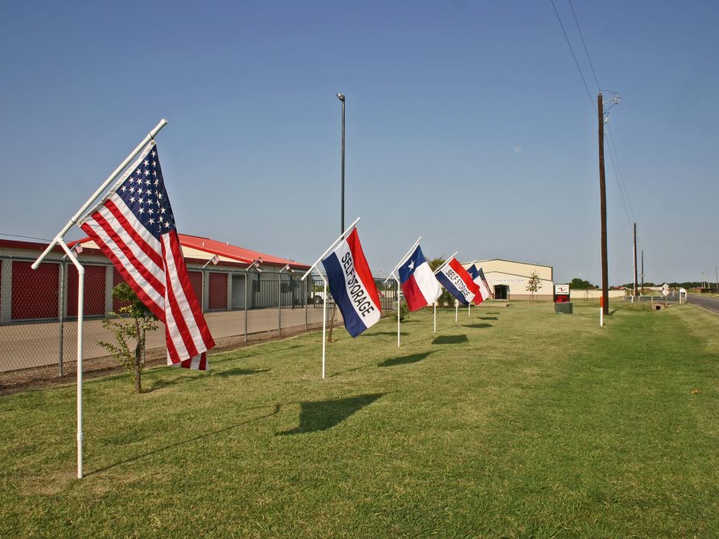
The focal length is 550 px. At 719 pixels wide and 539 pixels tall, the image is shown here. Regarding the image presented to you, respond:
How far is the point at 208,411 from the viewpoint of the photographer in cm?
702

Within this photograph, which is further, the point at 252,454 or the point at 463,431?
the point at 463,431

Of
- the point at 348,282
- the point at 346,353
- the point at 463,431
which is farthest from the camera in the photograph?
the point at 346,353

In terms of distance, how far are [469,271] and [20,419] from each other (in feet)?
78.8

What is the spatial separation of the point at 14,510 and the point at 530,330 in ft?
62.8

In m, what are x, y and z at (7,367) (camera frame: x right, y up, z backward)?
(-7.03, -1.96, -10.78)

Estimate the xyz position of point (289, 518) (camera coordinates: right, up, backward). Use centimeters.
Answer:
(-50, -175, -386)

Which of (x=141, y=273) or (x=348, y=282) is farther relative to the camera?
(x=348, y=282)

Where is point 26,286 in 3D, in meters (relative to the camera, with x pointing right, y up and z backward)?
(-13.28, -0.70, -21.55)

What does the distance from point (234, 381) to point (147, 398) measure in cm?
166

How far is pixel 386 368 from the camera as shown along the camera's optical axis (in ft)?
35.3

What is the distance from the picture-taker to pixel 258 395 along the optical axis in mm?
7984

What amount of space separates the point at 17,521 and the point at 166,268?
231 centimetres

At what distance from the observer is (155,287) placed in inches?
200

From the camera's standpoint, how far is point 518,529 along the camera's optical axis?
375 centimetres

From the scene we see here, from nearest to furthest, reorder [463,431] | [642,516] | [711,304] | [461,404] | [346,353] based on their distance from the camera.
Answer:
[642,516]
[463,431]
[461,404]
[346,353]
[711,304]

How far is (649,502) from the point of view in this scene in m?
4.25

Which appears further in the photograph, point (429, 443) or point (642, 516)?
point (429, 443)

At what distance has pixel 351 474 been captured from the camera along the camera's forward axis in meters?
4.74

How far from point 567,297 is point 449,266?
125 ft

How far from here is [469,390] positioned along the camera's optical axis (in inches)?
340

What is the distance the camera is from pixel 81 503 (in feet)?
13.4

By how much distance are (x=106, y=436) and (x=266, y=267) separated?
125ft
